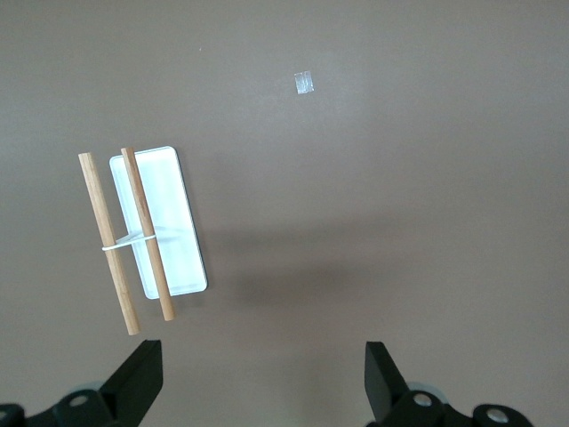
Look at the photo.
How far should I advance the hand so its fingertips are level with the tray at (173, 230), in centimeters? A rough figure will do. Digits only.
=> 39
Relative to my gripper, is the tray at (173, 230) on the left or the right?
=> left
